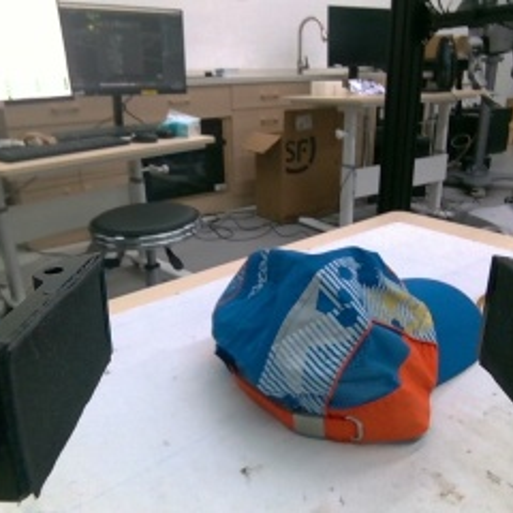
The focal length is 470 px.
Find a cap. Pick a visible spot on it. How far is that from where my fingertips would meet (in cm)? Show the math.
Where the fingertips would meet: pixel (287, 286), depth ~ 11.4 cm
Cap: pixel (343, 336), depth ~ 28.1 cm
Forward = object depth - fingertip depth = 28.1 - 11.4 = 16.7 cm
Right of the fingertips ~ 4.8 cm
Down from the fingertips ~ 4.1 cm
Distance = sqrt(forward**2 + right**2 + down**2) = sqrt(16.7**2 + 4.8**2 + 4.1**2) = 17.9 cm
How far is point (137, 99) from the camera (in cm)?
256.5
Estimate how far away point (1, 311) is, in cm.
179.9
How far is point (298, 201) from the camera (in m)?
2.777
